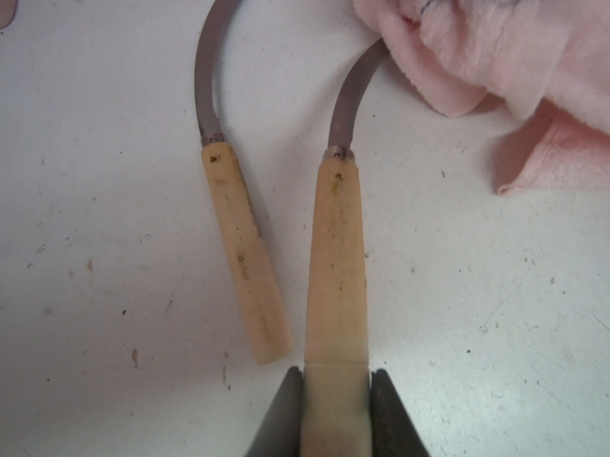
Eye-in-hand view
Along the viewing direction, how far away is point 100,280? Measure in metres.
0.190 m
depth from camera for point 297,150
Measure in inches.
7.5 in
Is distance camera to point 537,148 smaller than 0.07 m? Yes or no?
no
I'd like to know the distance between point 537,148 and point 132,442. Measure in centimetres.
30.8 cm
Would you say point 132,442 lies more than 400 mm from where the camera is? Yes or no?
no
